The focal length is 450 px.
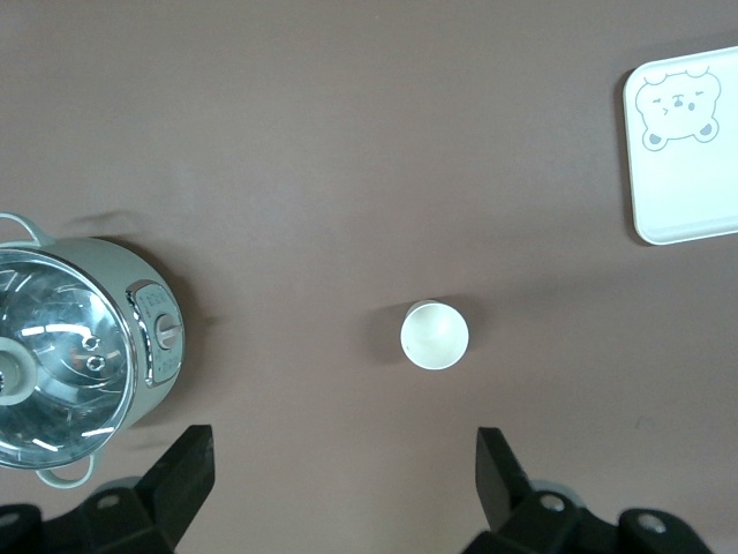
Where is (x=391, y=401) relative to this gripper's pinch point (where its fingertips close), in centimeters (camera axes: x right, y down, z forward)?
(3.6, 9.8, 43.9)

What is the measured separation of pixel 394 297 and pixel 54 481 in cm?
45.8

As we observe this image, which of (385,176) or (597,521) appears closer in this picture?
(597,521)

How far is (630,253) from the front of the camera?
1.876ft

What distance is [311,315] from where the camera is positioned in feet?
1.933

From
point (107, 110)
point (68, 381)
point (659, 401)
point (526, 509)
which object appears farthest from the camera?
point (659, 401)

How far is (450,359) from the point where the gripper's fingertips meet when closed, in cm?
36.3

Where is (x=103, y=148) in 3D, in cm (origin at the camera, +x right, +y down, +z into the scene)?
(-34.3, -17.0, 56.4)

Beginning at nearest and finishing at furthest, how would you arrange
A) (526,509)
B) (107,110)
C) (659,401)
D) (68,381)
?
(526,509)
(68,381)
(107,110)
(659,401)

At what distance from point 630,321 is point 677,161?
0.209 m

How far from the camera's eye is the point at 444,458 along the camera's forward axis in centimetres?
61.3

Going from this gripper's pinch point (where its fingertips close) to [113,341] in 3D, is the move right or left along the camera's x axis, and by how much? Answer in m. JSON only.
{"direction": "left", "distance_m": 0.275}

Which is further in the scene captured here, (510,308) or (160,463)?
(510,308)

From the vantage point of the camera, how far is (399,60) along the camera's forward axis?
0.544m

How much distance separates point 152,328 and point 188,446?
40.1 centimetres

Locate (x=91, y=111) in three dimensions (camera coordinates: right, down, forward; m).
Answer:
(-0.354, -0.215, 0.558)

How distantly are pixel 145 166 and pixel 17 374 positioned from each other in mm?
278

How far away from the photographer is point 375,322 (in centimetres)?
58.9

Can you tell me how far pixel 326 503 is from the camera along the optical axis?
626 mm

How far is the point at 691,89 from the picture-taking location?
54.1 cm

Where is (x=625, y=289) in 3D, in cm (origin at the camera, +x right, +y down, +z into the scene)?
(32.9, 0.9, 57.8)

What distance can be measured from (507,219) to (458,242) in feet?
0.226

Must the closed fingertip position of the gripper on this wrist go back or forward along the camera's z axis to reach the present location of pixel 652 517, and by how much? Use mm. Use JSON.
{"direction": "back", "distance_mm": 67}

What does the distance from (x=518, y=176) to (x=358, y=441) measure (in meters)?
0.409

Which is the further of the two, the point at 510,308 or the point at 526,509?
the point at 510,308

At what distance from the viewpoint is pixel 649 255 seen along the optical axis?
0.572 metres

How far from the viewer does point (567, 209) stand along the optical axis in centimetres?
56.5
